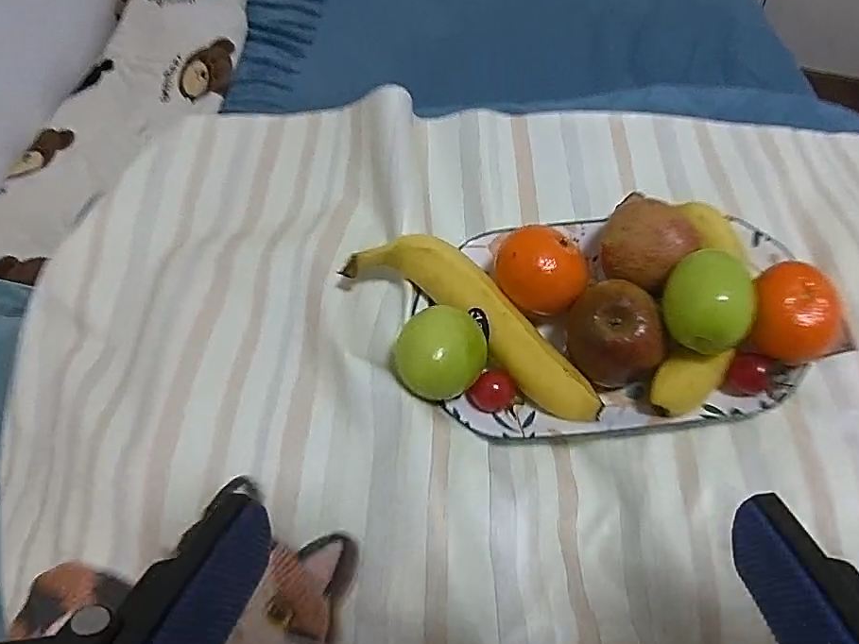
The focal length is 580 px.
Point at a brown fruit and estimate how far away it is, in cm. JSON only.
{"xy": [617, 339], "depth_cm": 32.8}
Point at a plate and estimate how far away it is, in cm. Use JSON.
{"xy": [627, 412], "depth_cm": 34.4}
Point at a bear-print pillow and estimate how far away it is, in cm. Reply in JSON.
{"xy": [165, 66], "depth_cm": 91.9}
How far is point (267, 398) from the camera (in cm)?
34.3
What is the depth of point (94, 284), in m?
0.39
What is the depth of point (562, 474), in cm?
34.8
